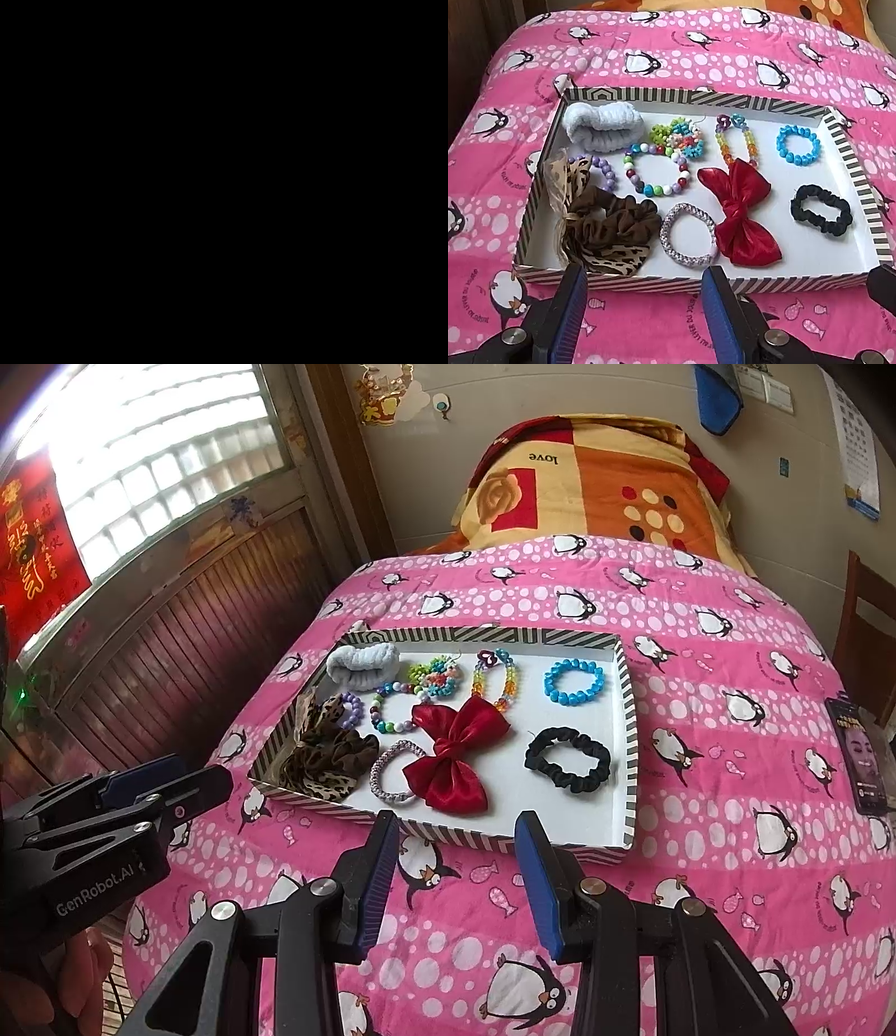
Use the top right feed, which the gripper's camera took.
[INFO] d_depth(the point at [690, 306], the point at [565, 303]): 16.6 cm.
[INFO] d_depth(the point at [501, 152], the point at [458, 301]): 10.2 cm.
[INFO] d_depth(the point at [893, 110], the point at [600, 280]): 22.6 cm.
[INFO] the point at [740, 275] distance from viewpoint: 27.6 cm.
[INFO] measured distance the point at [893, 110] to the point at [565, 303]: 57.0 cm.
